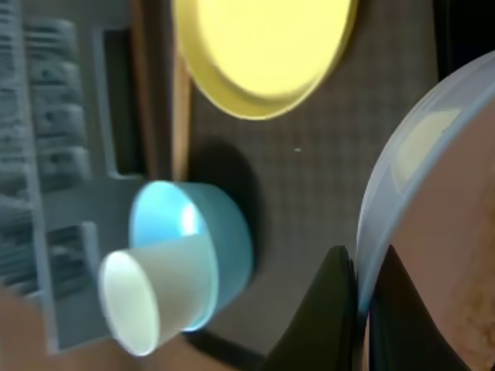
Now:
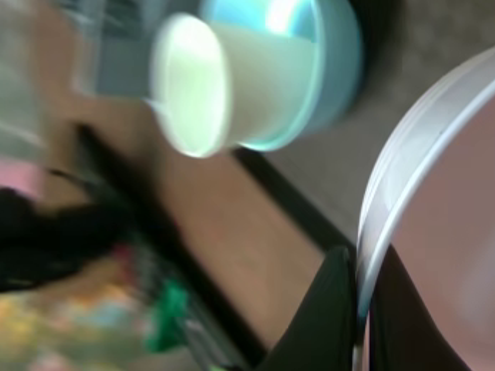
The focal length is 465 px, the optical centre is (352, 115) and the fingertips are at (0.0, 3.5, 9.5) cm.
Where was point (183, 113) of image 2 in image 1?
[129, 326]
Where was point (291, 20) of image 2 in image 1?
[195, 223]
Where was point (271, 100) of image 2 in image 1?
[190, 288]
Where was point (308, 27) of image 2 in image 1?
[199, 223]
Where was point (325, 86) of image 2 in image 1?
[223, 260]
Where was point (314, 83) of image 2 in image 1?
[213, 262]
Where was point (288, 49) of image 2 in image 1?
[191, 245]
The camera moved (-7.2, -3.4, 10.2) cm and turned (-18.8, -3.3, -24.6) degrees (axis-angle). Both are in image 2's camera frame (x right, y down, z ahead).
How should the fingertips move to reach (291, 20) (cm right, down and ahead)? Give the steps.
In image 1: (195, 223)
Lens distortion: small
Corrected for the turn = (195, 223) rotated by (18.8, 3.3, 24.6) degrees = (226, 4)
Parallax in x = 226 − 291 = -65 px
Pixels from centre = 226 − 352 = -126 px
Depth = (focal length × move right − pixels from centre × move ahead) / parallax = (465 × (-7.2) − (-126) × 10.2) / (-65) = (-3348 − (-1285.2)) / (-65) = -2062.8 / (-65) = 31.7 cm
Right of the camera = (x − centre x) × depth / focal length = (291 − 352) × 31.7 / 465 = -4.2 cm
Down from the camera = (y − centre y) × depth / focal length = (20 − 115) × 31.7 / 465 = -6.5 cm
From the fingertips = (right, down, depth) − fingertips = (-4.2, -6.5, 31.7) − (0.0, 3.5, 9.5) = (-4.2, -10.0, 22.2) cm
Between the fingers? no
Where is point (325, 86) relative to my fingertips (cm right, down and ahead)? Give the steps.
In image 1: (223, 260)
Lens distortion: small
Corrected for the turn = (223, 260) rotated by (18.8, 3.3, 24.6) degrees = (239, 49)
Parallax in x = 239 − 325 = -86 px
Pixels from centre = 239 − 352 = -113 px
Depth = (focal length × move right − pixels from centre × move ahead) / parallax = (465 × (-7.2) − (-113) × 10.2) / (-86) = (-3348 − (-1152.6)) / (-86) = -2195.4 / (-86) = 25.5 cm
Right of the camera = (x − centre x) × depth / focal length = (325 − 352) × 25.5 / 465 = -1.5 cm
Down from the camera = (y − centre y) × depth / focal length = (86 − 115) × 25.5 / 465 = -1.6 cm
From the fingertips = (right, down, depth) − fingertips = (-1.5, -1.6, 25.5) − (0.0, 3.5, 9.5) = (-1.5, -5.1, 16.0) cm
Between the fingers? no
